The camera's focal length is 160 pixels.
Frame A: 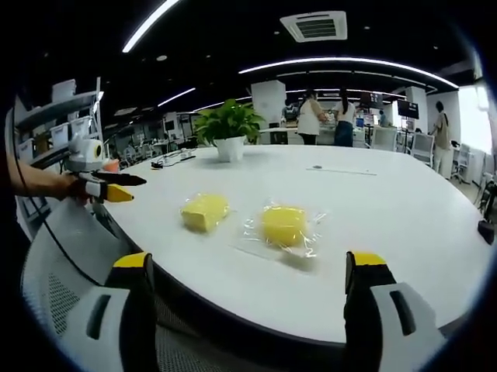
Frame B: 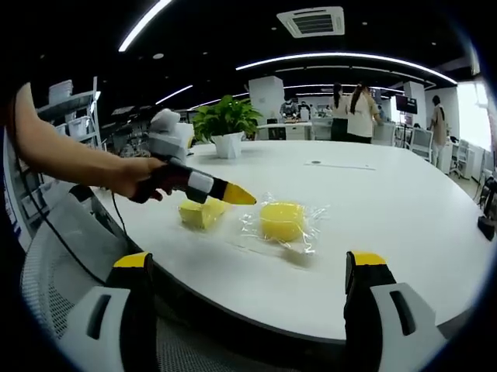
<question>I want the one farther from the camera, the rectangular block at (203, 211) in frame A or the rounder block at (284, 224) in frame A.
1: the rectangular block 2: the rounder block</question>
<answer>1</answer>
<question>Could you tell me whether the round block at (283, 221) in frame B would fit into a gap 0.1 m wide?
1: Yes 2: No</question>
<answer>1</answer>
